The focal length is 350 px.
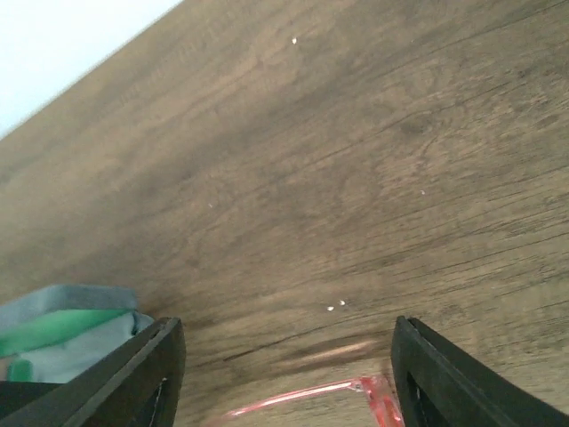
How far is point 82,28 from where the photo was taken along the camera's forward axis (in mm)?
433

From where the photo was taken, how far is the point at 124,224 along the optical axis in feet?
1.06

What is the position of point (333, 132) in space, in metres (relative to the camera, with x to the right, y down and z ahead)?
(0.037, -0.058, 0.251)

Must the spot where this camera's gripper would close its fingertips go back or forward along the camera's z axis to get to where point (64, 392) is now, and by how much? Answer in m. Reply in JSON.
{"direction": "back", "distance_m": 0.038}

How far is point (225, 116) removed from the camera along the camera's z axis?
1.013 ft

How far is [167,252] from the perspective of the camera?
28.6 cm

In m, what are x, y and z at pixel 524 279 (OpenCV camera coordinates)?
(0.120, 0.033, 0.171)

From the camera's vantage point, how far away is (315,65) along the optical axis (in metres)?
0.28

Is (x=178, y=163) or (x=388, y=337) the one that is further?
(x=178, y=163)

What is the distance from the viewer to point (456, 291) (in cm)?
18.3

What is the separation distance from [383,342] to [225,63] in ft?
0.92

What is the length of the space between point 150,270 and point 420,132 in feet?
0.76

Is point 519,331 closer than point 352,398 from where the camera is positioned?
Yes

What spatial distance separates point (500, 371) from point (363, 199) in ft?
0.38

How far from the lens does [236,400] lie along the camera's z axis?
0.715 ft

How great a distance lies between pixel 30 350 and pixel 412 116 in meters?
0.35

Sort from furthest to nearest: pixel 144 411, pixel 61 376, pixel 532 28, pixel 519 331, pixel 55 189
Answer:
1. pixel 55 189
2. pixel 61 376
3. pixel 532 28
4. pixel 519 331
5. pixel 144 411

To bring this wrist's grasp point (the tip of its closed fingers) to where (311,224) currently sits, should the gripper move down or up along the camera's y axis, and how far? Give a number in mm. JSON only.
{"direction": "up", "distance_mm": 27}

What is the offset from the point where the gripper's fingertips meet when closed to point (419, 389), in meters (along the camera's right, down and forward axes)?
(0.031, 0.008, -0.012)

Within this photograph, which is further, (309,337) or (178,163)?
(178,163)

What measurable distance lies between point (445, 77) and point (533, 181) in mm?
88

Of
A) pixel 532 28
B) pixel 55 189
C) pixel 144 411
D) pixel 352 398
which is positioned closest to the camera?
pixel 144 411

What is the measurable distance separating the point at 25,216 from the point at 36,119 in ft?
0.53

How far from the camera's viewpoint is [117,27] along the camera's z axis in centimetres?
44.2

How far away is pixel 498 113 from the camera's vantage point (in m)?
0.20

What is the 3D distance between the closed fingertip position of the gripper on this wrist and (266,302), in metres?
0.14

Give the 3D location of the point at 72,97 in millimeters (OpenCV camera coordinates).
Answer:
(-280, -154, 457)
